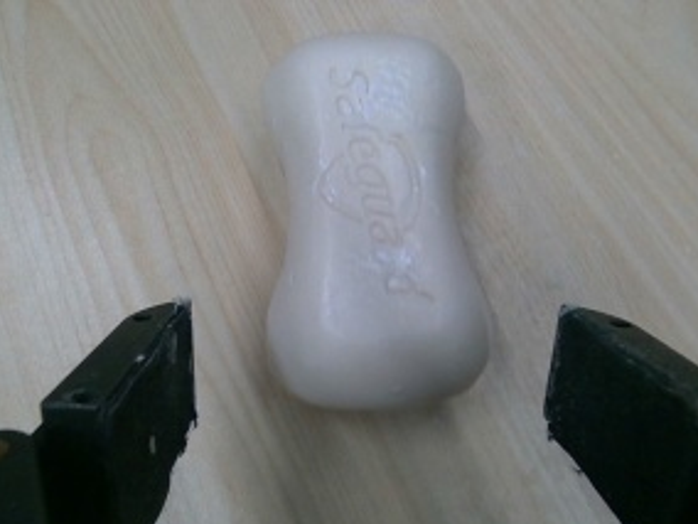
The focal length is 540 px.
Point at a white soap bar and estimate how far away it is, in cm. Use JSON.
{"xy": [379, 316], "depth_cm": 11.1}
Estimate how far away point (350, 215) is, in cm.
11.6
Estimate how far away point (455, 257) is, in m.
0.115
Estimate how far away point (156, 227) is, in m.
0.146
